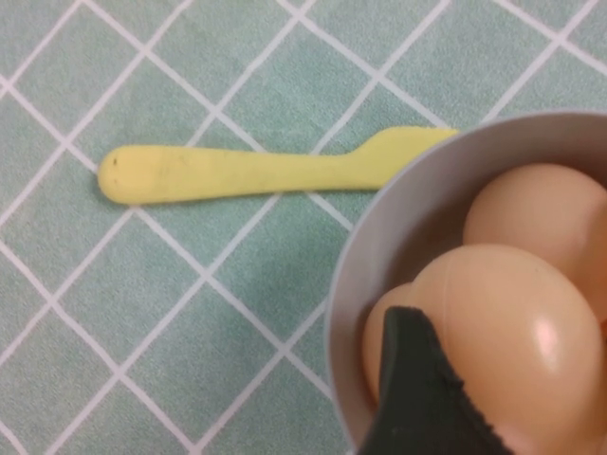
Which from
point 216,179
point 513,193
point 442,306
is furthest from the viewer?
point 216,179

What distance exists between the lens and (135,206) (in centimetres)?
23.1

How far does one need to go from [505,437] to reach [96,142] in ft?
0.641

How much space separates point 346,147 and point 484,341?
11.8 centimetres

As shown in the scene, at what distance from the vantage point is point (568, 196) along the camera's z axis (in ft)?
0.498

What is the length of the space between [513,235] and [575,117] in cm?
3.5

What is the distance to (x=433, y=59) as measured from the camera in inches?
8.37

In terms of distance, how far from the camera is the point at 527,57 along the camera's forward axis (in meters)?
0.205

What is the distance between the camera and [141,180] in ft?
0.732

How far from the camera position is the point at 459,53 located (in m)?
0.211

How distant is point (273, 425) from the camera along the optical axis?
0.206 m

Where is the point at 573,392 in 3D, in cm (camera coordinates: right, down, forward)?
(5.0, 3.0, 10.8)

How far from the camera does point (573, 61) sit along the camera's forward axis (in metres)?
0.202

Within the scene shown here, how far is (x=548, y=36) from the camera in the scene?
0.205 m

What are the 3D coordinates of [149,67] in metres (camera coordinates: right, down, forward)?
(-0.065, -0.069, 0.241)

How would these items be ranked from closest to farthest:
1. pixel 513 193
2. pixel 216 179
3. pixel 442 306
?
pixel 442 306
pixel 513 193
pixel 216 179

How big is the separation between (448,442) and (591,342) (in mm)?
59

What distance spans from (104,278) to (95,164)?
0.156ft

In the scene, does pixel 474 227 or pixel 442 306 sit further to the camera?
pixel 474 227

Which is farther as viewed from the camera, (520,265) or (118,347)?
(118,347)

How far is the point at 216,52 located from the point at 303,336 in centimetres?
11.8

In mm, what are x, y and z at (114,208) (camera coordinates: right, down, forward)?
(-77, -10, 233)

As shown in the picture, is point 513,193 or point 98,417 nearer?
point 513,193
